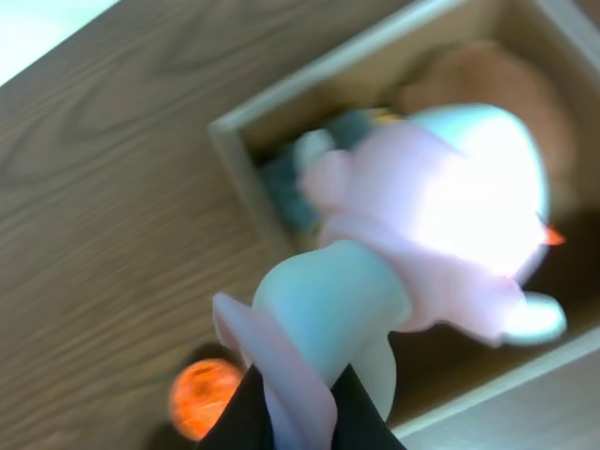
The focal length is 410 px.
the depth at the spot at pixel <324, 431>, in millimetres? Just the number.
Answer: 67
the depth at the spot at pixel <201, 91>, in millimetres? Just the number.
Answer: 365
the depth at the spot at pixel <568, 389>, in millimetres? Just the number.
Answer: 258
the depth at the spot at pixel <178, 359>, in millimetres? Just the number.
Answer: 316
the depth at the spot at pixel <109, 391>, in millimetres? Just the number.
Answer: 322
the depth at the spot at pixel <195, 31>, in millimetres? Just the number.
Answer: 380
